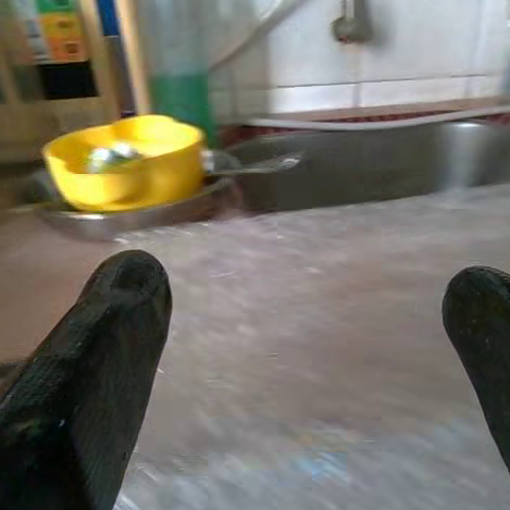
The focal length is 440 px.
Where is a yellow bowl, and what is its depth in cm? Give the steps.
Pixel: (170, 173)
Edge pixels: (53, 177), (202, 151)
Apparent size = √((202 − 53)² + (177 − 151)²) = 151 px
Real size ≈ 9.9 cm
Depth = focal length × real size / apparent size = 440 × 9.9 / 151 = 28.8 cm
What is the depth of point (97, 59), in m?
0.415
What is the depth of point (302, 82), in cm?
64.0
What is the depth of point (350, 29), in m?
0.602
